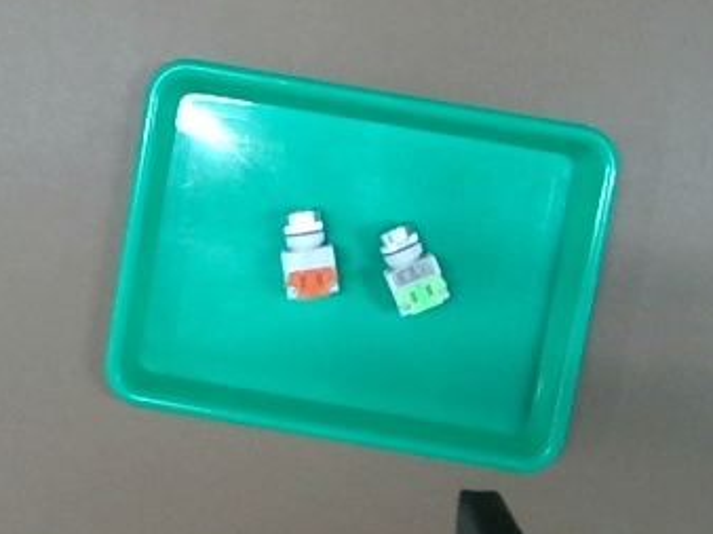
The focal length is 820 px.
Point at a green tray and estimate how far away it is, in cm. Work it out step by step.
Pixel: (503, 193)
Edge pixels: (127, 227), (591, 305)
Apparent size = sqrt((591 - 127)**2 + (305 - 227)**2) = 471 px
True size ~ 33.7 cm
Depth = focal length * true size / apparent size = 820 * 33.7 / 471 = 58.7 cm
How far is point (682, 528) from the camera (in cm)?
61.7
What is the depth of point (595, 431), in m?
0.613
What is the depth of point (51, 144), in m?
0.607
